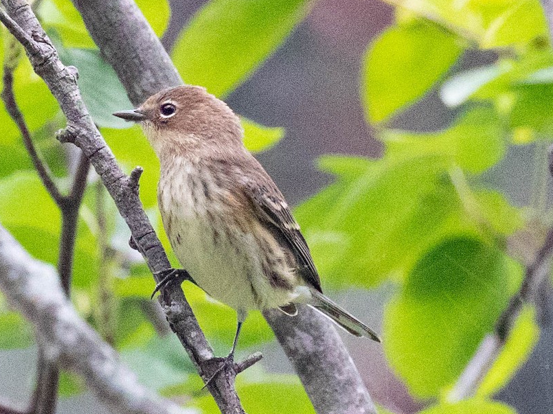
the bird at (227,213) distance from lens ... 555 mm
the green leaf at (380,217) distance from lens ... 540 mm
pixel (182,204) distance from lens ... 540 mm
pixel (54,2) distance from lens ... 483 mm
